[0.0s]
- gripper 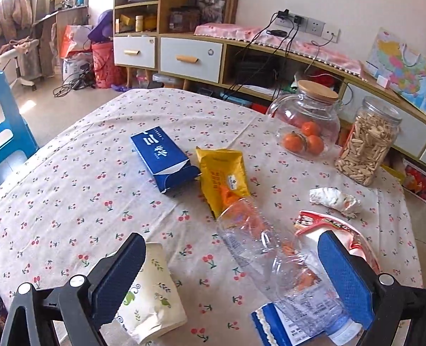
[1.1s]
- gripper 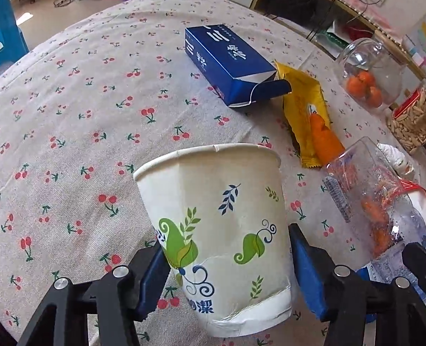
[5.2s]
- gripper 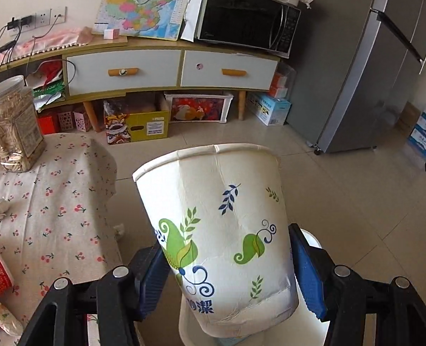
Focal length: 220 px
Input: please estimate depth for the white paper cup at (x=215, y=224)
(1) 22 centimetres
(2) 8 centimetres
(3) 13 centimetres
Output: (2)
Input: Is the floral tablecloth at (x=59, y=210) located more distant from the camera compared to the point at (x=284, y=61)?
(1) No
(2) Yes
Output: (1)
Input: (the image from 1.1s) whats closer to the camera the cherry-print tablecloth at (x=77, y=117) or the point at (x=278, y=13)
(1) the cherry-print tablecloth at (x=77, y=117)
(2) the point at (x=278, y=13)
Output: (1)
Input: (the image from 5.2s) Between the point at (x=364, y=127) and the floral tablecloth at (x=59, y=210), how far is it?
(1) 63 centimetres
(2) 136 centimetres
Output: (2)
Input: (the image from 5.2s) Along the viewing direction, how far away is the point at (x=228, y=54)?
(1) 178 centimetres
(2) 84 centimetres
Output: (2)
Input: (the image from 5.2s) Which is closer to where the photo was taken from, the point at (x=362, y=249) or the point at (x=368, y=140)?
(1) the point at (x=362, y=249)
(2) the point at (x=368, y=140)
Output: (1)
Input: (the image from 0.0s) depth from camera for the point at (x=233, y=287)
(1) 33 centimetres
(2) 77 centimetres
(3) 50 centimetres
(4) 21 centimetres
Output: (4)
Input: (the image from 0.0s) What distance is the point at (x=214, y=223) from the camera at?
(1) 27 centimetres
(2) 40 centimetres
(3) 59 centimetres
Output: (1)
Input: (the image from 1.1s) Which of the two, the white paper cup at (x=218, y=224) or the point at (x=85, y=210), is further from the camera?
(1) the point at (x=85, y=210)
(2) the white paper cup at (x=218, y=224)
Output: (1)
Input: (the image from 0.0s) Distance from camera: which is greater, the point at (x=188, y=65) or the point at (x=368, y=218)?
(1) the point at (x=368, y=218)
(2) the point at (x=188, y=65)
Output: (2)
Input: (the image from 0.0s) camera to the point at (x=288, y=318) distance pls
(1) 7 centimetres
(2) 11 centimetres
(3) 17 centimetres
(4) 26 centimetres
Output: (3)
